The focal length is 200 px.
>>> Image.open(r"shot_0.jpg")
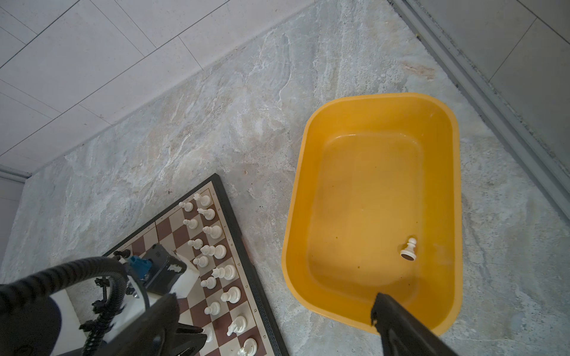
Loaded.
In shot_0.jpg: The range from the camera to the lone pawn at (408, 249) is 0.241 metres.
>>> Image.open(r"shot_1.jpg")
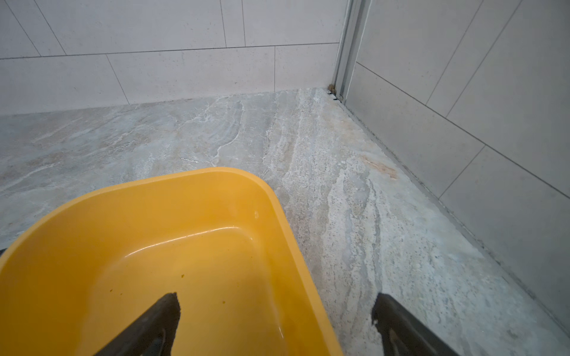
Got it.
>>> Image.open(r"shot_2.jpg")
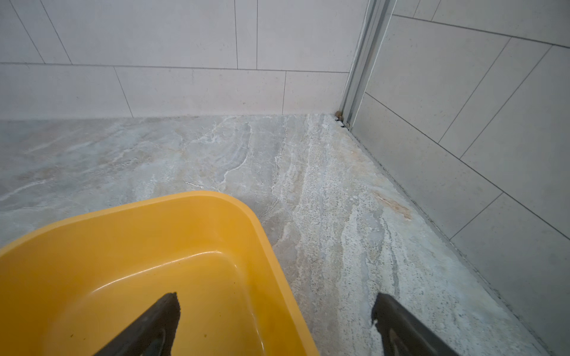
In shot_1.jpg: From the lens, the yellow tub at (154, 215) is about 0.174 metres away.
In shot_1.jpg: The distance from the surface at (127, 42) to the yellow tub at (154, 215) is 0.358 metres.
